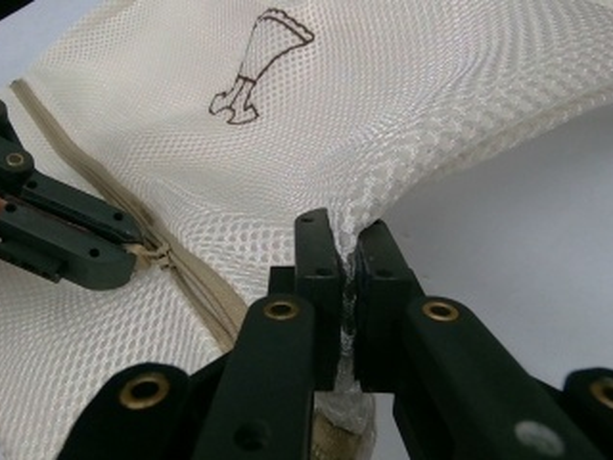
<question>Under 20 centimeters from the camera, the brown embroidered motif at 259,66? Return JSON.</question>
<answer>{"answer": false}</answer>
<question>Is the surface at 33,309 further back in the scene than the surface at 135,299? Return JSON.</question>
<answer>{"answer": true}</answer>
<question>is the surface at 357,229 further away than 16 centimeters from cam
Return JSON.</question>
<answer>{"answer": false}</answer>
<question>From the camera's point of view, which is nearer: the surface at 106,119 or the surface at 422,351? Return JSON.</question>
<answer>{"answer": "surface at 422,351"}</answer>
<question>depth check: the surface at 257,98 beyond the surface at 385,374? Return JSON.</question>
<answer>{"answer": true}</answer>
